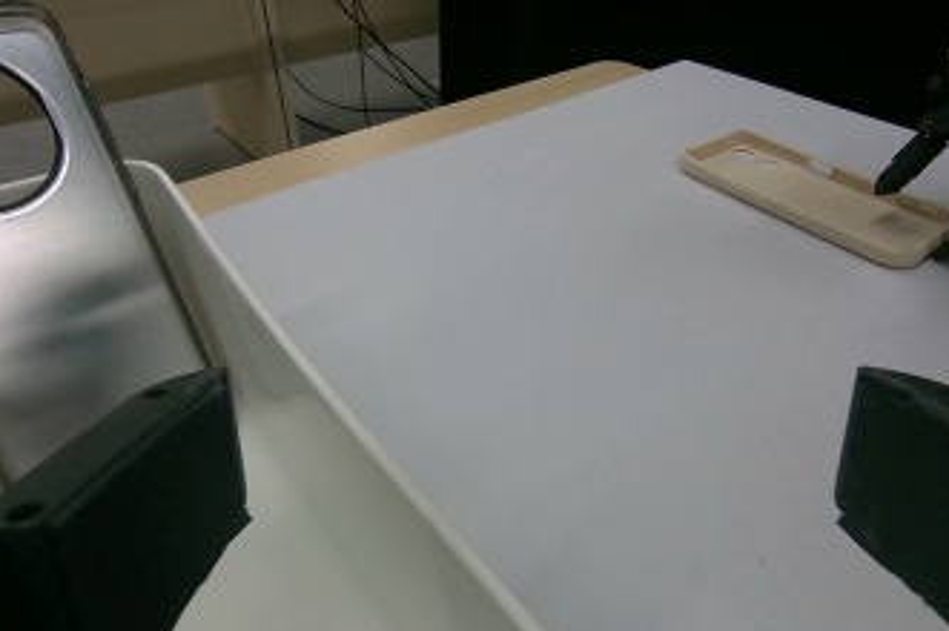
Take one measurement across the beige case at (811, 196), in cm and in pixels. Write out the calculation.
Real size ~ 17.0 cm
Opposite edges: (692, 150), (938, 246)
Size in pixels = sqrt((938 - 692)**2 + (246 - 150)**2) = 264 px
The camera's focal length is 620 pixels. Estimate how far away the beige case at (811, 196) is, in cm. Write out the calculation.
Depth = focal length * real size / size in pixels = 620 * 17.0 / 264 = 39.9 cm
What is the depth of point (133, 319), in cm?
24.1
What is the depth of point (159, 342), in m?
0.248
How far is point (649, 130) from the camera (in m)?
0.500
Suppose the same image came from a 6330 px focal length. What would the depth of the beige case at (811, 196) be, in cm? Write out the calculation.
Depth = focal length * real size / size in pixels = 6330 * 17.0 / 264 = 407.6 cm
